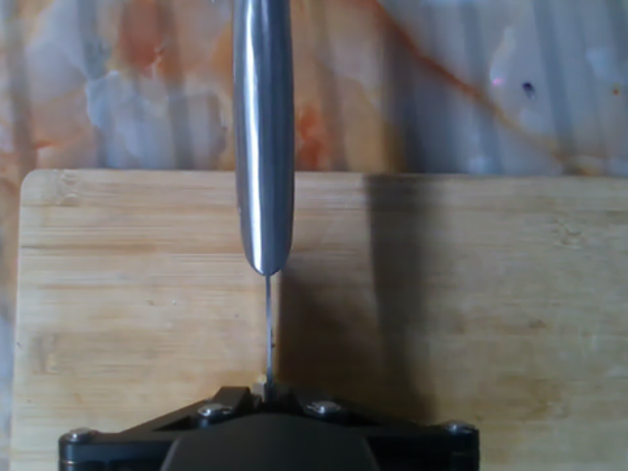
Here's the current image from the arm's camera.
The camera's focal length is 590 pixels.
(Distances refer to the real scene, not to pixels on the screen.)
The distance of the spot at pixel 386,376 from the spot at pixel 442,377 is about 27 mm.
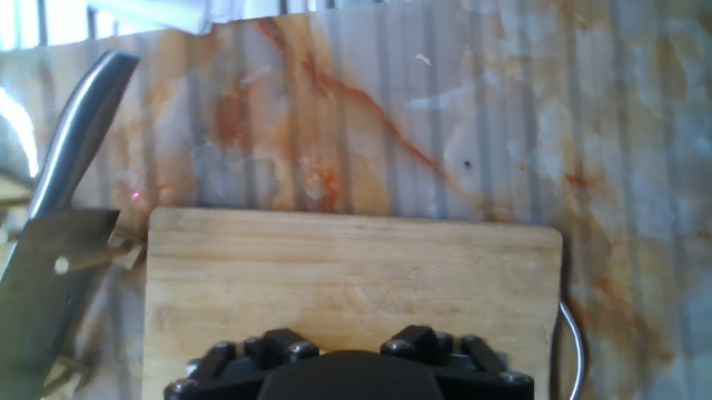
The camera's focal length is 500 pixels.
The distance of the spot at pixel 656,126 from the spot at pixel 184,233 is about 405 mm.
